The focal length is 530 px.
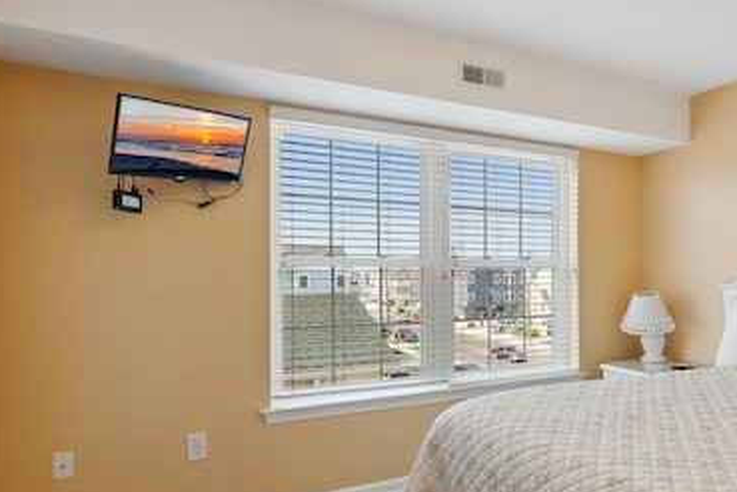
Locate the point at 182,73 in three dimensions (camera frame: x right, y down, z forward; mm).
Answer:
(-791, -766, 2608)

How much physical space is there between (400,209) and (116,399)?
1.71m

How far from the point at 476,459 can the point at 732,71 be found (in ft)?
9.04

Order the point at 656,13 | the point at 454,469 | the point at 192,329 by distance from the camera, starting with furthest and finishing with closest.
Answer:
the point at 192,329 > the point at 656,13 > the point at 454,469

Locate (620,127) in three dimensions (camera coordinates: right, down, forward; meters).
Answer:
(1.58, -0.74, 3.12)

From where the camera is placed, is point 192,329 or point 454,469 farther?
point 192,329

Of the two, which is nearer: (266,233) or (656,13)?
(656,13)

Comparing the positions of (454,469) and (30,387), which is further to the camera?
(30,387)

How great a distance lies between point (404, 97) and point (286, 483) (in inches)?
82.0

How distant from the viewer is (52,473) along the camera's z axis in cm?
258

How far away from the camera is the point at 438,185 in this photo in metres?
3.28

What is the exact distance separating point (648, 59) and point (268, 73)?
2.05 meters

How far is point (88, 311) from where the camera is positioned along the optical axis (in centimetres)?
266

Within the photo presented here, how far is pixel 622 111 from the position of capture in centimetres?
313

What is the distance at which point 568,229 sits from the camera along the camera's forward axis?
359cm

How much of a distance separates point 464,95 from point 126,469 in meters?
2.42

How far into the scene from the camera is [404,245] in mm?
3220

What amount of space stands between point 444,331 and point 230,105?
1729 mm

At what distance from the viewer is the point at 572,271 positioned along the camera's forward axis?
11.7ft

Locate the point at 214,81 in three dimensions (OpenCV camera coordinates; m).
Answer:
(-0.68, -0.76, 2.68)

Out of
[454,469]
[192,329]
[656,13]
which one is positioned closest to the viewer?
[454,469]

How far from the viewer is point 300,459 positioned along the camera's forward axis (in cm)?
290

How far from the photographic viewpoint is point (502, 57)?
9.47ft
